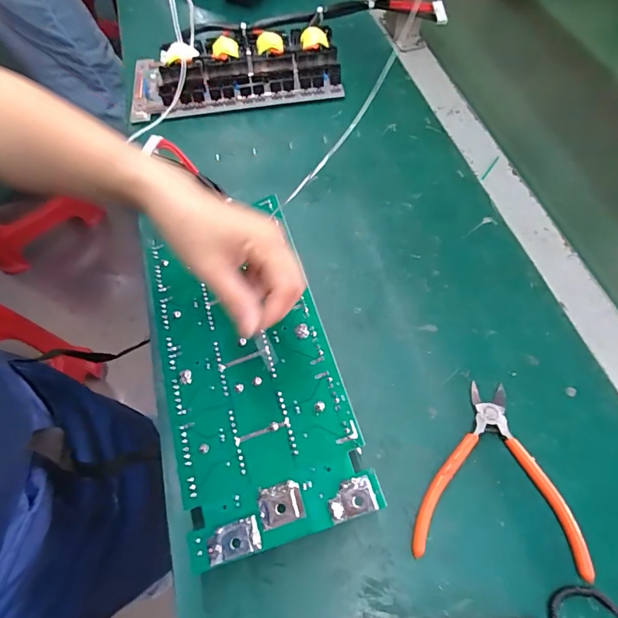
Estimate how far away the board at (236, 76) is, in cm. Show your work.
Edge pixels: (133, 86), (338, 61)
Real span parallel to the image plane ≈ 28.3 cm
Apparent span = √((338 - 133)² + (86 - 61)²) = 207 px
Focal length ≈ 430 px
Distance from the camera = focal length · real span / apparent span = 430 · 28.3 / 207 = 58.8 cm
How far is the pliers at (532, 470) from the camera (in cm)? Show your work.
Edge pixels: (472, 382), (593, 582)
Real span parallel to the image plane ≈ 18.8 cm
Apparent span = √((593 - 472)² + (582 - 382)²) = 234 px
Distance from the camera = focal length · real span / apparent span = 430 · 18.8 / 234 = 34.5 cm
